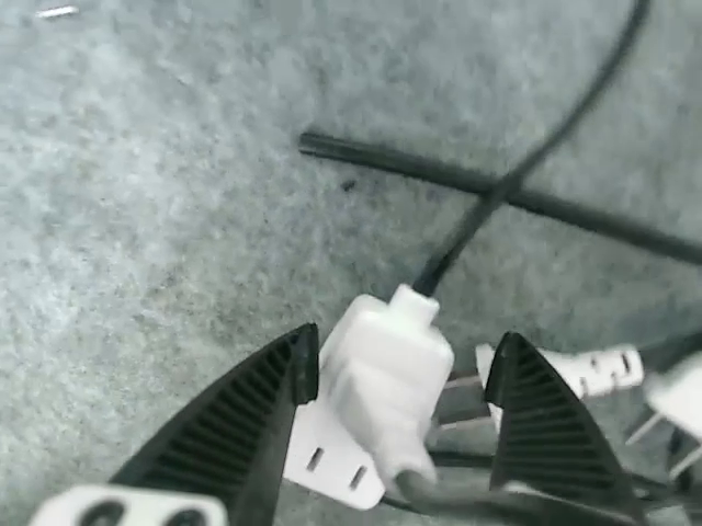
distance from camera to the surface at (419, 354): 11.4 centimetres
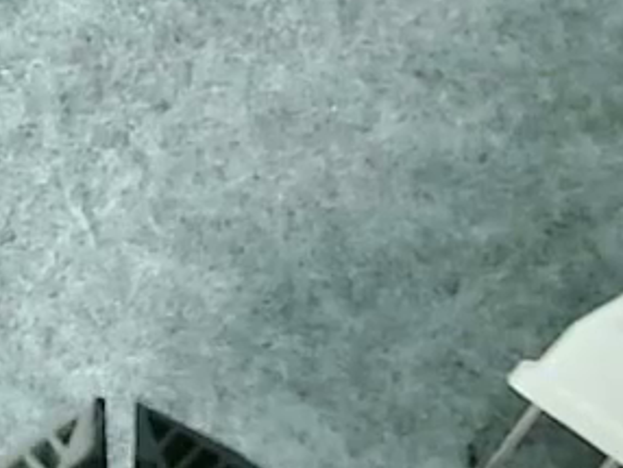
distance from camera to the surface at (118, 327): 15.0 centimetres
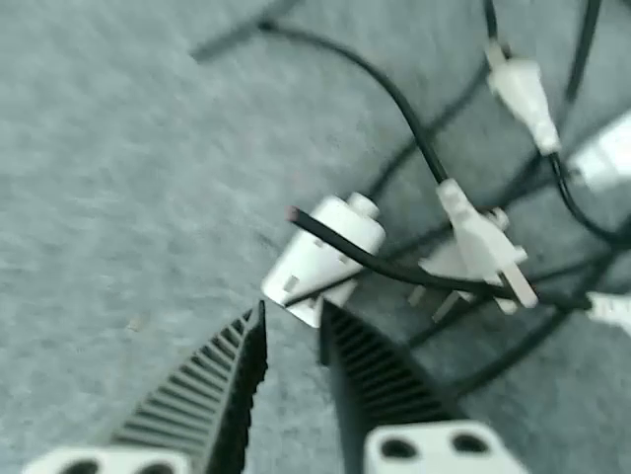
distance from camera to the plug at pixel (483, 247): 16.2 centimetres
